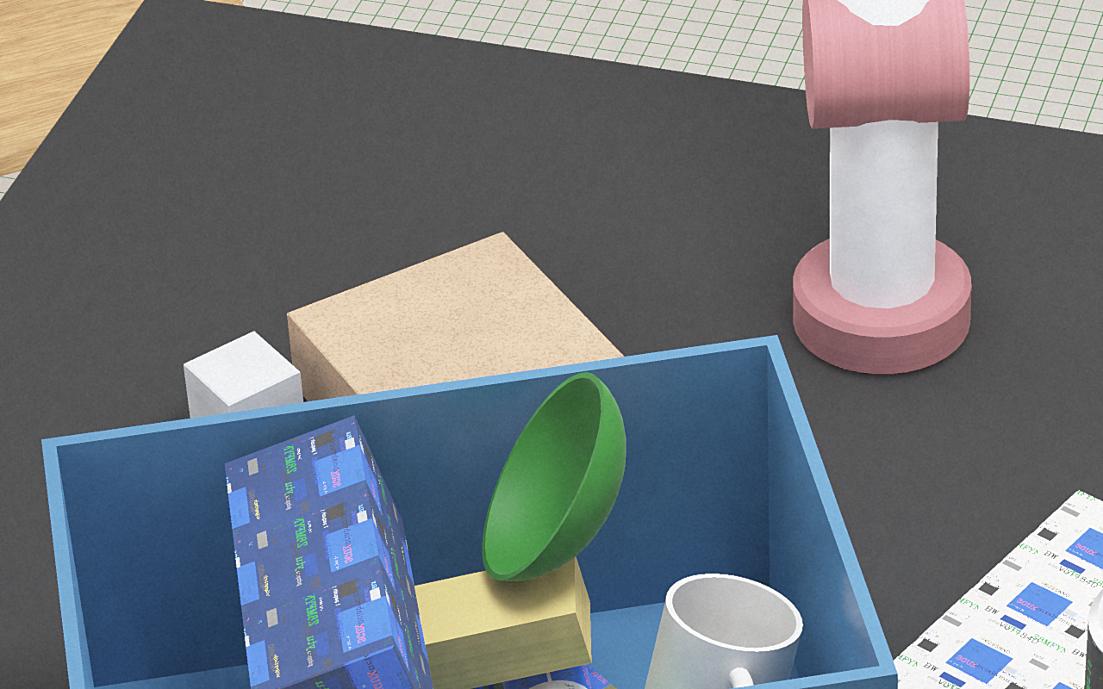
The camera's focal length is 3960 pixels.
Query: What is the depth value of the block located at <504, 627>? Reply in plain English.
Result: Approximately 6.4 ft.
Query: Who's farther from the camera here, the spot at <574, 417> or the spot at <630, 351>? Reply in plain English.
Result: The spot at <630, 351> is more distant.
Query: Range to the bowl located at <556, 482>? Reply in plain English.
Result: 6.6 ft.
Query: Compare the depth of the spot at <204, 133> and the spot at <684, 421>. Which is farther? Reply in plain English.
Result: The spot at <204, 133>, it's more distant.
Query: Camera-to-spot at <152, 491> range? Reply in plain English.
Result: It's 6.6 ft away.
